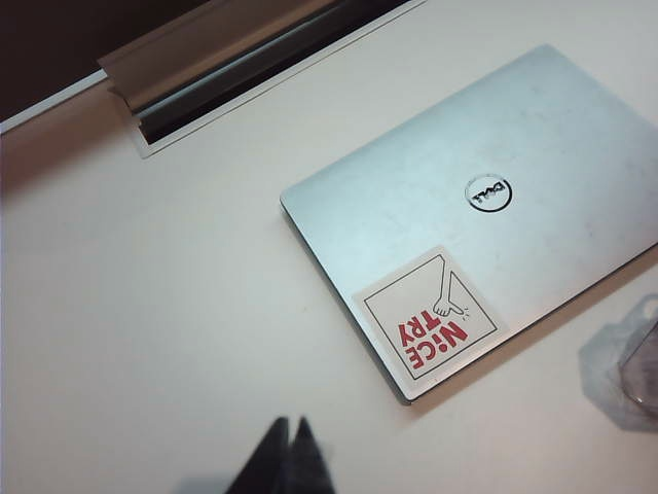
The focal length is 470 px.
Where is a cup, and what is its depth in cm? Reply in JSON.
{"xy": [629, 368], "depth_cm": 35.7}
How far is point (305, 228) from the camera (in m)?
0.431
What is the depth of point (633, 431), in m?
0.338
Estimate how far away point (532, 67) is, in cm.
47.8
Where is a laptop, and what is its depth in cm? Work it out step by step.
Pixel: (483, 206)
Edges: (342, 299), (636, 113)
Size in the image = √((636 − 342)² + (299 − 113)²) = 348 px
Real size ≈ 32.3 cm
Depth = focal length × real size ÷ size in the image = 470 × 32.3 ÷ 348 = 43.6 cm
